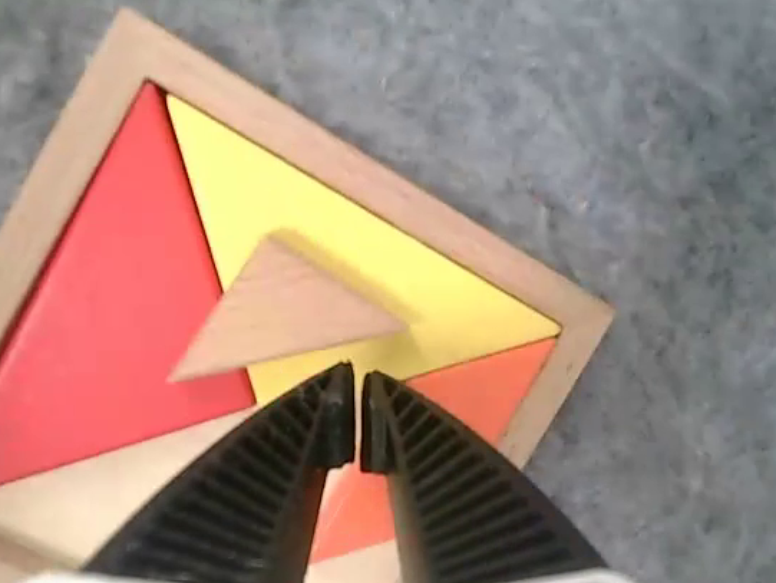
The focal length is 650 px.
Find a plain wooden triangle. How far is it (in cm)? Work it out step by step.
Location: (287, 316)
Opposite edges: (263, 239), (289, 354)
Apparent size = √((289 - 263)² + (354 - 239)²) = 118 px
Actual size ≈ 2.5 cm
Distance = focal length · actual size / apparent size = 650 · 2.5 / 118 = 13.8 cm
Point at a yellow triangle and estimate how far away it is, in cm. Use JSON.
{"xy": [367, 254], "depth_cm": 14.2}
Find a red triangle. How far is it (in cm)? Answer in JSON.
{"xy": [95, 353], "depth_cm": 13.5}
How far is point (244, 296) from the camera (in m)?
0.14
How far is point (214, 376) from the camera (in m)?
0.14
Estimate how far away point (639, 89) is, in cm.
15.1
